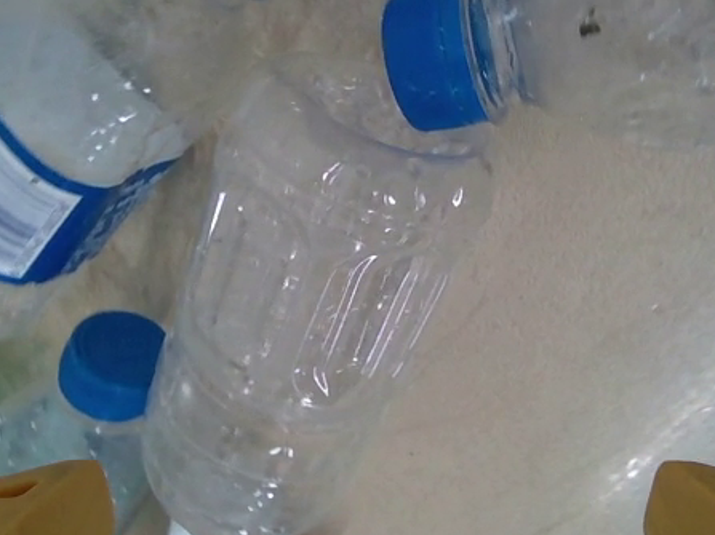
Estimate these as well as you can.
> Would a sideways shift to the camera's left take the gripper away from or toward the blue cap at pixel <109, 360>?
toward
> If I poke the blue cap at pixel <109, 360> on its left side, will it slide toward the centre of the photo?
yes
